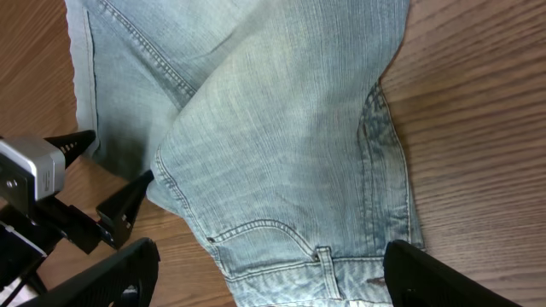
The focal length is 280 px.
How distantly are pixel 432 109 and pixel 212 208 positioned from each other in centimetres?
22.2

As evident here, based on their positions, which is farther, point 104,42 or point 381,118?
point 104,42

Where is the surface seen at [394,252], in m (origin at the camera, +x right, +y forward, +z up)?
(0.039, 0.087, -0.032)

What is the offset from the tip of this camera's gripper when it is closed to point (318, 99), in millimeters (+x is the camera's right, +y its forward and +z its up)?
(39, 130, 78)

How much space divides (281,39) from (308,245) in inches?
7.53

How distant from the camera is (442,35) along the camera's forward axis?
18.9cm

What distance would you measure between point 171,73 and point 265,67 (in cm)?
10.9

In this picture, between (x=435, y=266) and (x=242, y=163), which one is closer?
(x=435, y=266)

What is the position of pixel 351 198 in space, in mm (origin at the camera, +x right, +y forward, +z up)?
(72, 246, -41)

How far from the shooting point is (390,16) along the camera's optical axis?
19.2 centimetres

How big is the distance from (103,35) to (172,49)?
0.091 m

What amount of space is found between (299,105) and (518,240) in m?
0.201

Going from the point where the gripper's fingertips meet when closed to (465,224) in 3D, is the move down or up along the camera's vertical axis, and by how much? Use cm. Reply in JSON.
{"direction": "down", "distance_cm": 2.4}

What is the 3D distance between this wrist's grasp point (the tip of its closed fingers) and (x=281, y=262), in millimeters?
212

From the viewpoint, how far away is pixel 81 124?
35.3 cm

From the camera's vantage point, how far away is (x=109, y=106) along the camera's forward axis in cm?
32.4

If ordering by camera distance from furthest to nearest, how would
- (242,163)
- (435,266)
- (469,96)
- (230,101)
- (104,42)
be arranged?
(104,42) > (242,163) > (230,101) > (469,96) > (435,266)

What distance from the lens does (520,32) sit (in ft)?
0.573

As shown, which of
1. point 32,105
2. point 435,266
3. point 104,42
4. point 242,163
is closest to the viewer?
point 435,266

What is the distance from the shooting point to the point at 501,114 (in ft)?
0.629

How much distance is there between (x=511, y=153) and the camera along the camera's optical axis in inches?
7.75

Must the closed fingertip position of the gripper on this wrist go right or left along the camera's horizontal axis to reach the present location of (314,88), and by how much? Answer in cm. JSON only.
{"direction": "right", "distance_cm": 3.5}

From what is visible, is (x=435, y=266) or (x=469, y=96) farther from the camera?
(x=469, y=96)

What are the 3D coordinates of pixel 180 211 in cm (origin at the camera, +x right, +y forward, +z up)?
(-10.2, 31.2, -6.6)

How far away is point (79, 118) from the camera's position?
35.1 centimetres

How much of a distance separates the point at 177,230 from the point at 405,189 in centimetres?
27.1

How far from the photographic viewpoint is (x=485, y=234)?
22.0 centimetres
